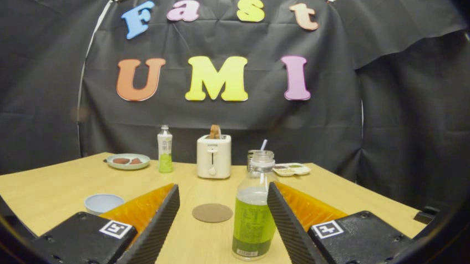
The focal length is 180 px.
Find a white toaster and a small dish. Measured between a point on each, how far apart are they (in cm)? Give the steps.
White toaster: pixel (213, 156), depth ≈ 62.0 cm
Small dish: pixel (291, 169), depth ≈ 67.9 cm
Offset in the image plane ≈ 33.1 cm
Depth offset = 67.9 − 62.0 = 5.9 cm
Straight-line distance = √(offset in the image plane² + depth offset²) = √(33.1² + 5.9²) = 33.6 cm
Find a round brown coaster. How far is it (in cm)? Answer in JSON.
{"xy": [212, 212], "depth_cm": 35.7}
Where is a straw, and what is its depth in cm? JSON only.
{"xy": [264, 145], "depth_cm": 74.5}
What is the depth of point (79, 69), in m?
0.875
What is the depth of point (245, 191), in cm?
19.2
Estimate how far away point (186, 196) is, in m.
0.448
